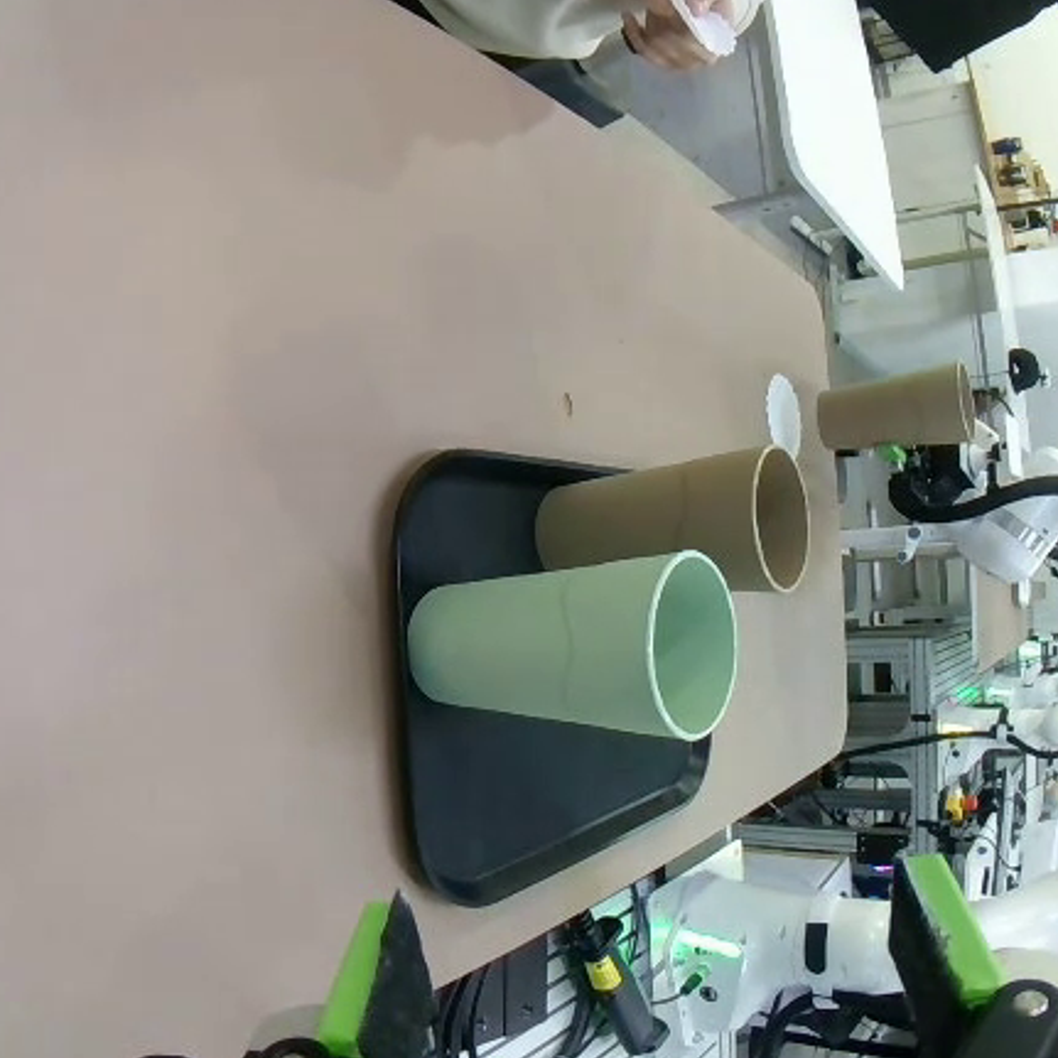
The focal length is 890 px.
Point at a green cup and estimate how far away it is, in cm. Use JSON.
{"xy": [573, 656], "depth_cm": 39.6}
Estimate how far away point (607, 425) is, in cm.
65.2
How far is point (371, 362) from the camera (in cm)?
45.4
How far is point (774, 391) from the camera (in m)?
0.93
